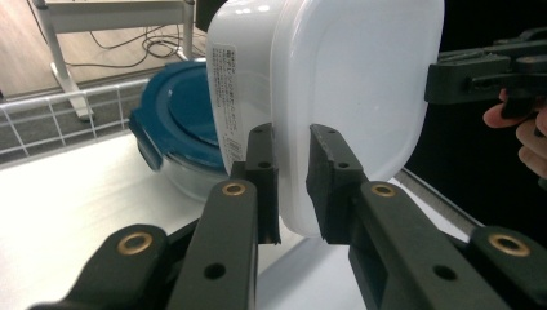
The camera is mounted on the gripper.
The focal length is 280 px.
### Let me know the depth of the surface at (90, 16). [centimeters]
141.5 cm

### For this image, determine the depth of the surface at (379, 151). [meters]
0.183 m

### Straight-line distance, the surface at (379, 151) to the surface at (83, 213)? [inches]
16.5 in

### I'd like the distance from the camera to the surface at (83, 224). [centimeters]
39.2 cm

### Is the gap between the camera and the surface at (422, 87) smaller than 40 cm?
yes

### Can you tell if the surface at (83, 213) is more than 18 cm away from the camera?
yes

